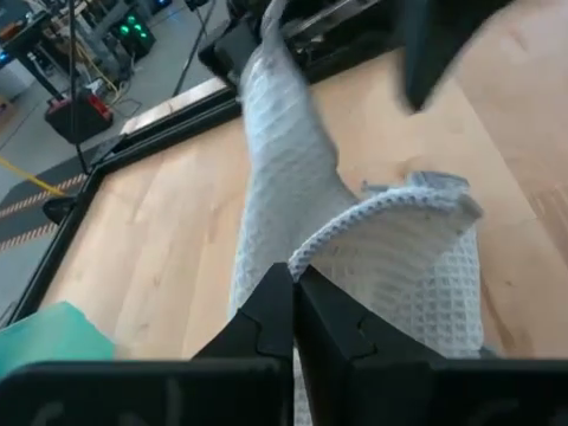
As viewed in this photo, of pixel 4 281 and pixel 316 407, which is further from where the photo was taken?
pixel 4 281

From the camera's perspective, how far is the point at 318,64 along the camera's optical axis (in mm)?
502

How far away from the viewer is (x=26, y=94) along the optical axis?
15.712ft

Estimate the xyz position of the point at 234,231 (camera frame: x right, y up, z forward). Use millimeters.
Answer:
(-51, -19, 393)

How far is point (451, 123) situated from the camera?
35.6 centimetres

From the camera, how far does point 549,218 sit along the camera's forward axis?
26.0cm

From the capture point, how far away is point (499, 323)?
9.08 inches

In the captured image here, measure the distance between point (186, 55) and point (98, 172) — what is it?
3.498 m

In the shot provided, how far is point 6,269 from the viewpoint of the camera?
2.478 m

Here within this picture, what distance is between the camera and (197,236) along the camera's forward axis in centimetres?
41.6

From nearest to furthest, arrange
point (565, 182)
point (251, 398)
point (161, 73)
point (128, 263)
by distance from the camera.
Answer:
point (251, 398), point (565, 182), point (128, 263), point (161, 73)

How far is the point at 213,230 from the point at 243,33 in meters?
0.238

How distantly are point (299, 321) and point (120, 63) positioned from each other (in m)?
4.638

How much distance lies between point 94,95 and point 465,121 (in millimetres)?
3807

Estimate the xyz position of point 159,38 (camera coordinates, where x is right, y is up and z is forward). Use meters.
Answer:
(-1.578, 2.202, 4.727)

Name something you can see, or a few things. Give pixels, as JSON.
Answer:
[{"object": "taut slope", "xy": [284, 178]}]

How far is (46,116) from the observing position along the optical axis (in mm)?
3291

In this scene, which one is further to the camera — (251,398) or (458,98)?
(458,98)
